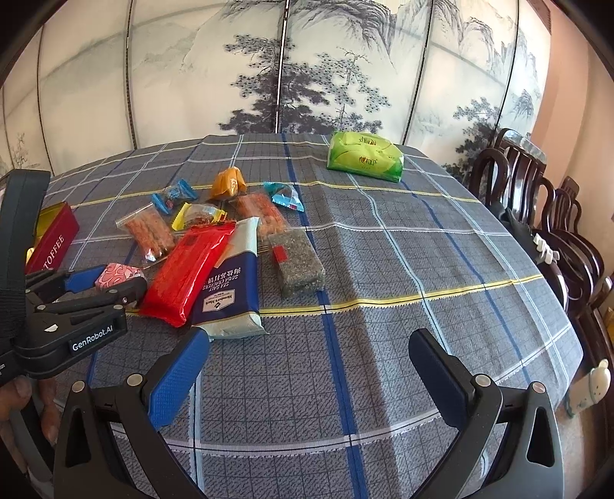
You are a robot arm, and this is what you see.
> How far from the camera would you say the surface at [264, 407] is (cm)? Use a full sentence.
The camera sees the surface at [264, 407] at a depth of 15.2 cm.
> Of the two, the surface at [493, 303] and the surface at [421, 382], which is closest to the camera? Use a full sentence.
For the surface at [493, 303] versus the surface at [421, 382], closer to the camera is the surface at [421, 382].
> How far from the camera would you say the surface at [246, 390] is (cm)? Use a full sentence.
In camera coordinates, the surface at [246, 390] has a depth of 16.0 cm.
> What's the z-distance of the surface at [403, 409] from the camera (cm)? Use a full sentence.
The picture puts the surface at [403, 409] at a depth of 15.6 cm.
